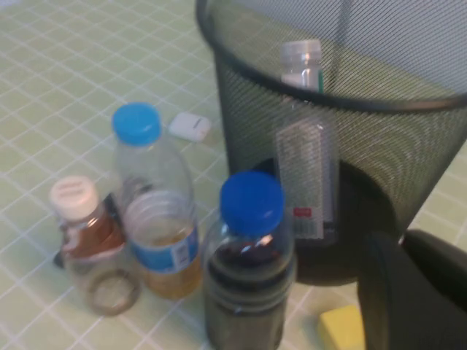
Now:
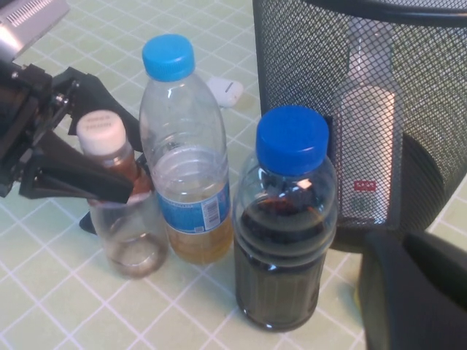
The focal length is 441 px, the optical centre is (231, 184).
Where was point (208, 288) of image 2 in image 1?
[179, 322]
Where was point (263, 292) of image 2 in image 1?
[230, 331]
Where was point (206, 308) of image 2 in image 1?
[178, 343]
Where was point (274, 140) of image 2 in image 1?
[236, 203]
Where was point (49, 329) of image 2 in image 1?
out of view
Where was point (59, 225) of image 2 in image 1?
[32, 263]
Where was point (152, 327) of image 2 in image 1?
out of view
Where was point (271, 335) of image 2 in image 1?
out of view
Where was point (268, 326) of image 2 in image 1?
out of view
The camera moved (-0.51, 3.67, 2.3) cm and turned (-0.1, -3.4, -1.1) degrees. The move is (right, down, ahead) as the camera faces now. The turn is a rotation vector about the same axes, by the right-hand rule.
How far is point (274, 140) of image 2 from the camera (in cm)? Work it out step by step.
Match in image 1: (236, 203)
Lens distortion: small
With the camera's turn undone = (236, 203) rotated by (0.1, 3.4, 1.1) degrees = (262, 203)
Parallax in y = 203 - 140 = 63 px
Pixels from centre = 203 - 184 = 19 px
Depth = (focal length · move down - pixels from centre · move ahead) / parallax = (441 · 3.67 - 19 · 2.3) / 63 = (1618.47 - 43.7) / 63 = 1574.77 / 63 = 25.0 cm
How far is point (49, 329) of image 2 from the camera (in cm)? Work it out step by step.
Match in image 1: out of view, so can't triangulate
Estimated depth ≈ 40.1 cm
